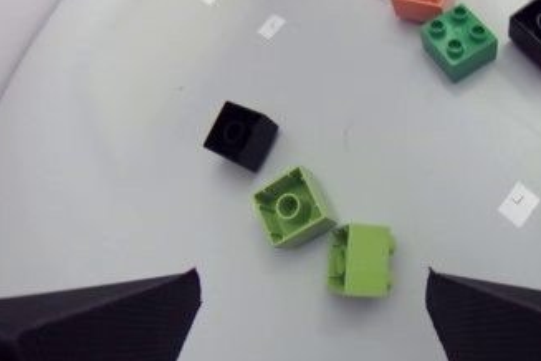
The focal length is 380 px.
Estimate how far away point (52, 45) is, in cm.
41.7
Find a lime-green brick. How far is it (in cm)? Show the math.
Location: (361, 260)
Opposite edges: (358, 297), (361, 224)
Apparent size = √((361 − 358)² + (297 − 224)²) = 73 px
True size ≈ 3.1 cm
Distance = focal length × true size / apparent size = 380 × 3.1 / 73 = 16.1 cm
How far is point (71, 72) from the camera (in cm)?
36.2
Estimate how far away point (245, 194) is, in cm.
22.5
